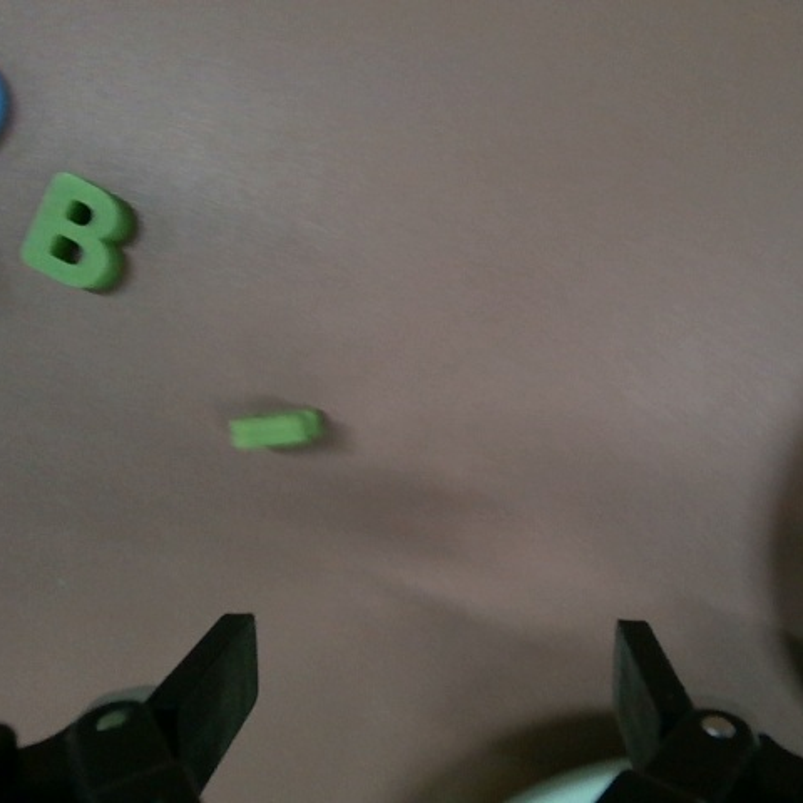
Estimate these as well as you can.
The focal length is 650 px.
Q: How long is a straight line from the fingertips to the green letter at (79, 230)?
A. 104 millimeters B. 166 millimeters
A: B
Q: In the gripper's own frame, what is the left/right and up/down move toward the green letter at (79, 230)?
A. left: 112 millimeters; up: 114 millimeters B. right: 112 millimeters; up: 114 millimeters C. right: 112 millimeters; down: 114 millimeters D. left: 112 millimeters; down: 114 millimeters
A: A
